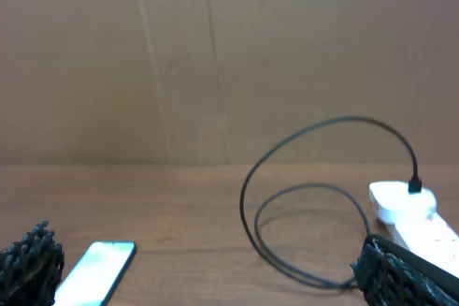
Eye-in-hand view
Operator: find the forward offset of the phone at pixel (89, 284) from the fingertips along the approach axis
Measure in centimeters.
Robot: 20.0
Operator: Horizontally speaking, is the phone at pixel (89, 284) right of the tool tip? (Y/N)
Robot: N
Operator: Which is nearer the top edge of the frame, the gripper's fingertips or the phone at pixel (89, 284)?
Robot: the gripper's fingertips
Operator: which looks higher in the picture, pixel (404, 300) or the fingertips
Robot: the fingertips
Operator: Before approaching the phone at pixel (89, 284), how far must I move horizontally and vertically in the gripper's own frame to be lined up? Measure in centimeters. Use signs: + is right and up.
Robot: (-16.2, -26.2)
